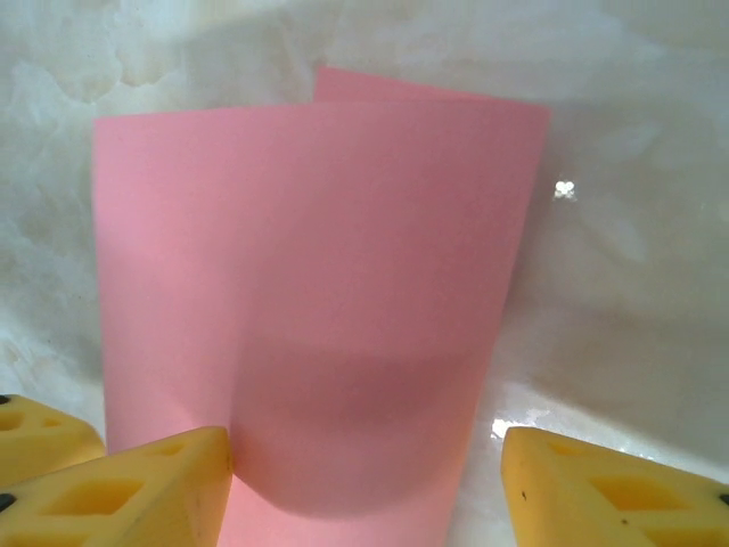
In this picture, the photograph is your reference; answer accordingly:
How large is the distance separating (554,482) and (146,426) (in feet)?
0.312

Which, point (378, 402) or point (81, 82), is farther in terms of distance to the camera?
point (81, 82)

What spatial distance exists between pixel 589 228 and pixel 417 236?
3.8 centimetres

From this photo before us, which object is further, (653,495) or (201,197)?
(201,197)

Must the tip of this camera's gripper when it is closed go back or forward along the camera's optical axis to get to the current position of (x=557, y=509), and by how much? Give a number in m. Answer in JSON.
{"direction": "back", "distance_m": 0.025}

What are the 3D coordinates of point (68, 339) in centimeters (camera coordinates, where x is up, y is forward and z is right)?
(-2.7, 19.9, -13.3)

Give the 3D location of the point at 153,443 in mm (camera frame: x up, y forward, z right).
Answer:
(-30, 81, -39)

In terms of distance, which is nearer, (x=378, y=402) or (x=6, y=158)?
(x=378, y=402)

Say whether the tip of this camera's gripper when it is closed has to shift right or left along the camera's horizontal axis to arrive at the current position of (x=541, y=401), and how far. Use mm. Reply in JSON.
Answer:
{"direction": "right", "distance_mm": 41}

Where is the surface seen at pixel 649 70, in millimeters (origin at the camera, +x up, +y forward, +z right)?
(38, 80, 52)

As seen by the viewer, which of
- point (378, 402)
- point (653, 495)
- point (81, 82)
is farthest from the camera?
point (81, 82)

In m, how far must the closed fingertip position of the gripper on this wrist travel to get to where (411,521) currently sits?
0.023

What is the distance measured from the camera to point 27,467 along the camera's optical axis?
0.132 m

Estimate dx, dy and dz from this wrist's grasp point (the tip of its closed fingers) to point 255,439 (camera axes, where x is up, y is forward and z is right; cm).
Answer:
(0.1, 0.3, -2.4)

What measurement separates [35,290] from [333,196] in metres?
0.189

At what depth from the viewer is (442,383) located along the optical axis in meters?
0.091

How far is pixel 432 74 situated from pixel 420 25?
0.035ft

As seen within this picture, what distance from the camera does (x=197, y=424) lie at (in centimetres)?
10.2

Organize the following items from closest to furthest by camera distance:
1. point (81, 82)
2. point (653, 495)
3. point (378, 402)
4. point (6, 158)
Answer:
point (653, 495), point (378, 402), point (81, 82), point (6, 158)

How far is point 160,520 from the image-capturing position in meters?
0.064

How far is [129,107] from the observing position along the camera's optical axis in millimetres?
144

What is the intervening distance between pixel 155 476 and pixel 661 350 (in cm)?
9.7

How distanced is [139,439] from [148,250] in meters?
0.051

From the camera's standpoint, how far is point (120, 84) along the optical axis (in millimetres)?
143

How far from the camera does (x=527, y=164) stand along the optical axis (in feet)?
0.285

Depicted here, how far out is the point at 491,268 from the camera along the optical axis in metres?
0.088

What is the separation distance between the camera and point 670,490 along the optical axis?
0.213 ft
